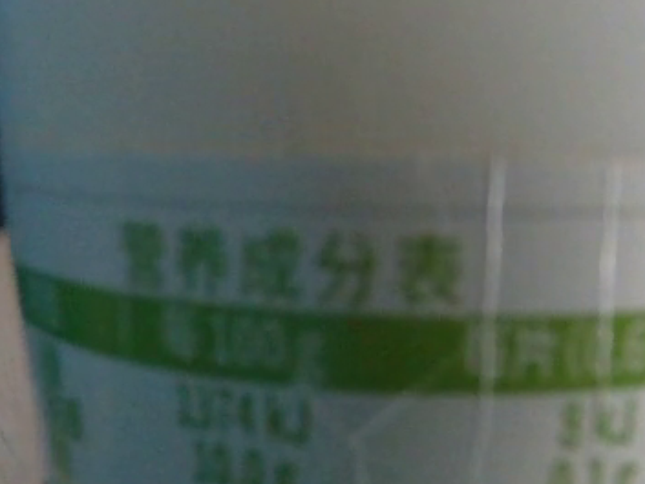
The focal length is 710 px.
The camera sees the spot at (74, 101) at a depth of 4.7 cm.
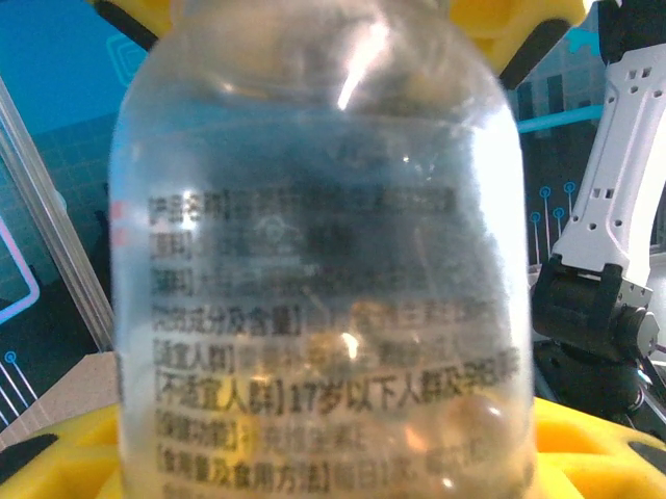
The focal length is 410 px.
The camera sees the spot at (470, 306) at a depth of 5.2 cm.
